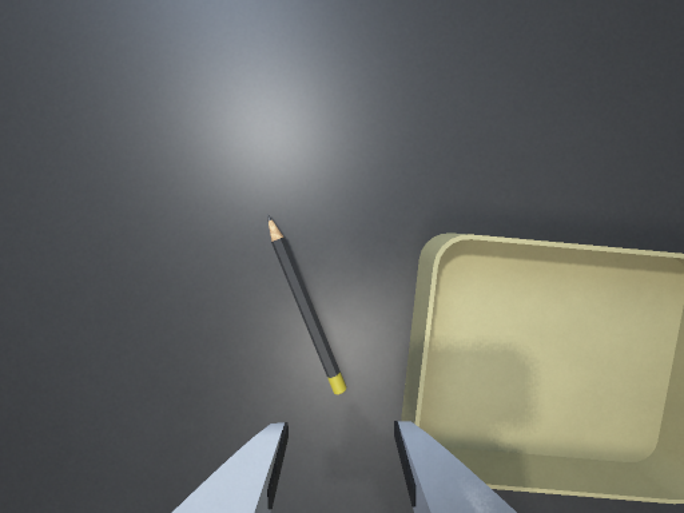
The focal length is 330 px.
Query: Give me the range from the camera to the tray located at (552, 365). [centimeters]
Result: about 24.1 cm
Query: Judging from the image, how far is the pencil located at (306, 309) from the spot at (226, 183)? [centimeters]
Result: about 10.5 cm
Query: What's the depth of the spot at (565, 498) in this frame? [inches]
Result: about 10.0 in
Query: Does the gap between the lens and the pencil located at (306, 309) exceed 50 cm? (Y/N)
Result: N
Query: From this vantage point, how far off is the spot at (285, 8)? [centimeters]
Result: about 22.0 cm
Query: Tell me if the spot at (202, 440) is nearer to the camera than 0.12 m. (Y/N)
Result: N
